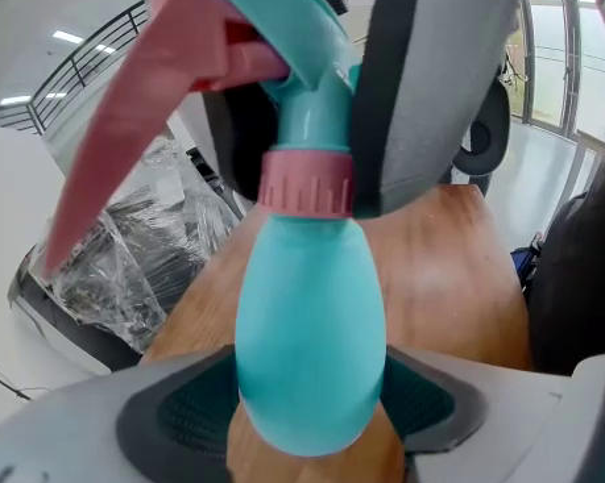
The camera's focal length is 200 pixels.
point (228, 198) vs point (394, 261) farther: point (228, 198)
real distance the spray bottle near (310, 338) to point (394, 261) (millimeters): 276
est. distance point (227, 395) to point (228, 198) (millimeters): 1369
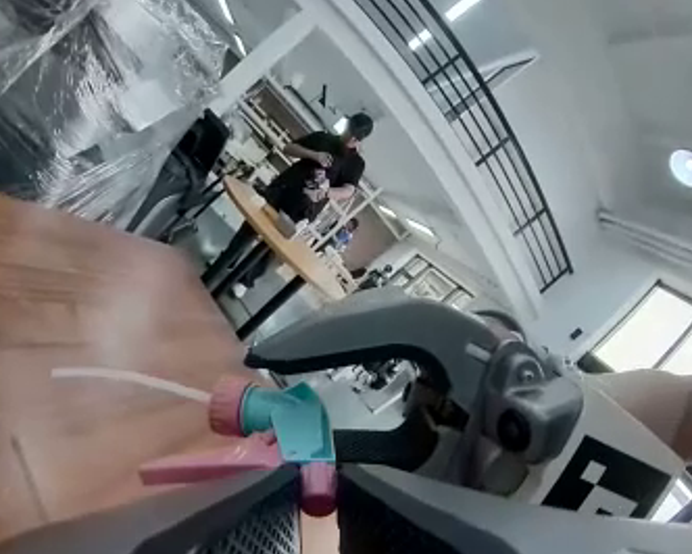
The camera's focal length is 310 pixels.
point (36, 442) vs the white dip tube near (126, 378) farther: white dip tube near (126, 378)
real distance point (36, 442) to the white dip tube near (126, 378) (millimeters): 118
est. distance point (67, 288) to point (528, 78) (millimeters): 5270
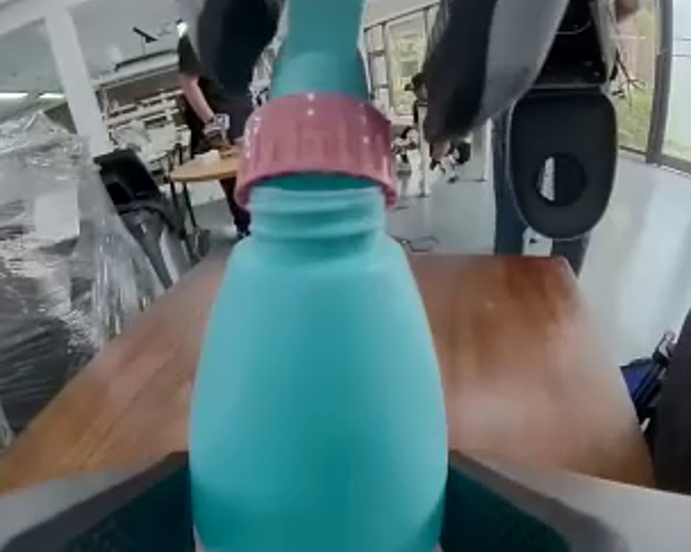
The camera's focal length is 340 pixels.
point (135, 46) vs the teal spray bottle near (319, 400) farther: point (135, 46)
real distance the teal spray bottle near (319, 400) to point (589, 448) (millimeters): 275
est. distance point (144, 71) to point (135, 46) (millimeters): 401
